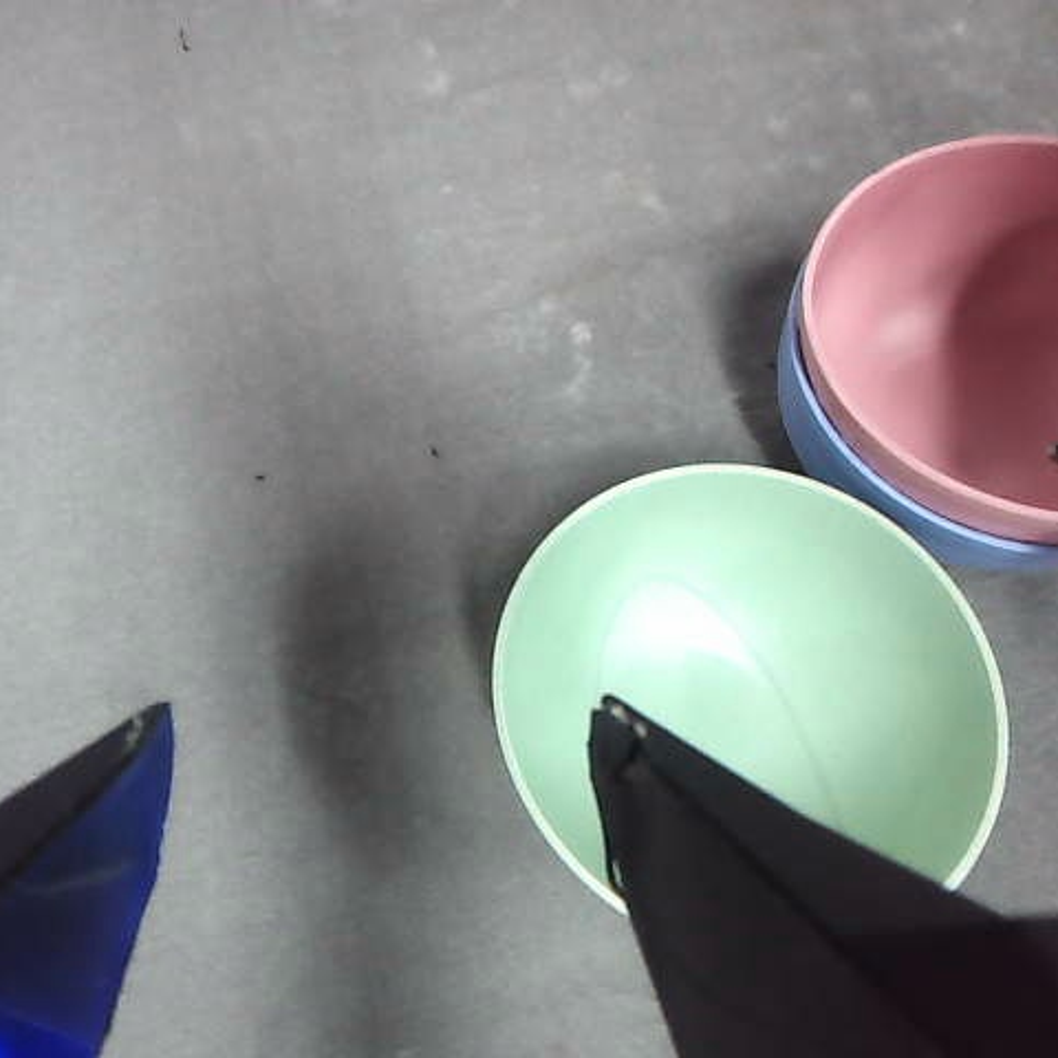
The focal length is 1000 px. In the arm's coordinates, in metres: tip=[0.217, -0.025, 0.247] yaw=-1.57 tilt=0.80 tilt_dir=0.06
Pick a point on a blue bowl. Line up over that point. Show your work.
Blue bowl: pixel (832, 452)
Going straight down, the gripper lands at: (432, 906)
Error right in the picture ≈ 0.142 m
Error up in the picture ≈ 0.137 m
Picture right, in the arm's axes = (cos(yaw), sin(yaw)) = (cos(-1.57), sin(-1.57)) = (0.001, -1.000)
Picture up, in the arm's axes = (-sin(yaw), cos(yaw)) = (1.000, 0.001)
Move = error right × picture right + error up × picture up = 0.142 × (0.001, -1.000) + 0.137 × (1.000, 0.001) = (0.137, -0.142) m
Target = tip + move = (0.217, -0.025) + (0.137, -0.142) = (0.354, -0.167) m
Length of the move = √(0.137² + (-0.142)²) = 0.197 m
Lined up before moving (within 0.02 m)? 0.197 ≥ 0.02, so no
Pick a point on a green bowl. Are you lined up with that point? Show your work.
Green bowl: pixel (754, 684)
Going straight down, the gripper lands at: (432, 906)
Error right in the picture ≈ 0.119 m
Error up in the picture ≈ 0.072 m
Picture right, in the arm's axes = (cos(yaw), sin(yaw)) = (cos(-1.57), sin(-1.57)) = (0.001, -1.000)
Picture up, in the arm's axes = (-sin(yaw), cos(yaw)) = (1.000, 0.001)
Move = error right × picture right + error up × picture up = 0.119 × (0.001, -1.000) + 0.072 × (1.000, 0.001) = (0.072, -0.119) m
Target = tip + move = (0.217, -0.025) + (0.072, -0.119) = (0.289, -0.144) m
Length of the move = √(0.072² + (-0.119)²) = 0.139 m
Lined up (within 0.02 m)? 0.139 ≥ 0.02, so no
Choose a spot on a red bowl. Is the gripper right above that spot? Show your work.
Red bowl: pixel (953, 331)
Going straight down, the gripper lands at: (432, 906)
Error right in the picture ≈ 0.218 m
Error up in the picture ≈ 0.213 m
Picture right, in the arm's axes = (cos(yaw), sin(yaw)) = (cos(-1.57), sin(-1.57)) = (0.001, -1.000)
Picture up, in the arm's axes = (-sin(yaw), cos(yaw)) = (1.000, 0.001)
Move = error right × picture right + error up × picture up = 0.218 × (0.001, -1.000) + 0.213 × (1.000, 0.001) = (0.213, -0.218) m
Target = tip + move = (0.217, -0.025) + (0.213, -0.218) = (0.430, -0.243) m
Length of the move = √(0.213² + (-0.218)²) = 0.305 m
Lined up (within 0.02 m)? 0.305 ≥ 0.02, so no
